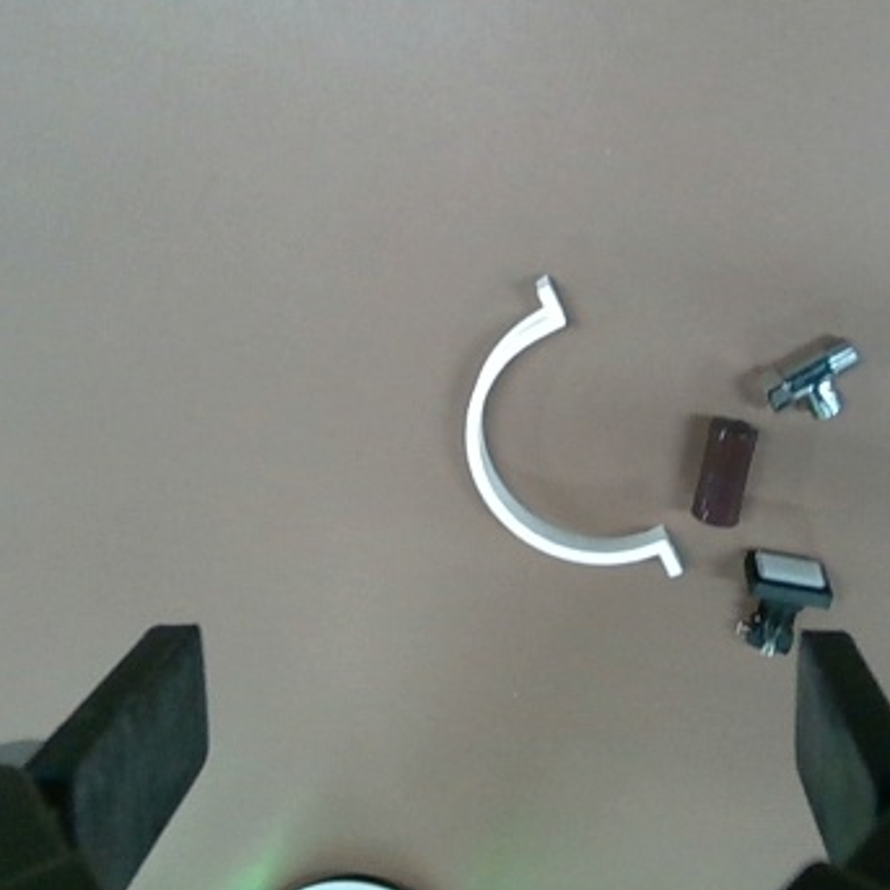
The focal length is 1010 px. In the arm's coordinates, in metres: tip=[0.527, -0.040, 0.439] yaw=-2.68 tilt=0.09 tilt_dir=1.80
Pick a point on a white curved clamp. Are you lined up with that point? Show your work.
White curved clamp: at (546, 320)
Where the gripper would land: (561, 282)
Error right in the picture ≈ -0.009 m
Error up in the picture ≈ -0.020 m
Picture right, in the arm's axes = (cos(yaw), sin(yaw)) = (cos(-2.68), sin(-2.68)) = (-0.895, -0.445)
Picture up, in the arm's axes = (-sin(yaw), cos(yaw)) = (0.445, -0.895)
Move = error right * picture right + error up * picture up = -0.009 * (-0.895, -0.445) + (-0.020) * (0.445, -0.895) = (-0.001, 0.022) m
New position = tip + move = (0.527, -0.040) + (-0.001, 0.022) = (0.526, -0.018) m
Length of the move = sqrt((-0.001)^2 + 0.022^2) = 0.022 m
Lined up (within 0.02 m)? 0.022 >= 0.02, so no
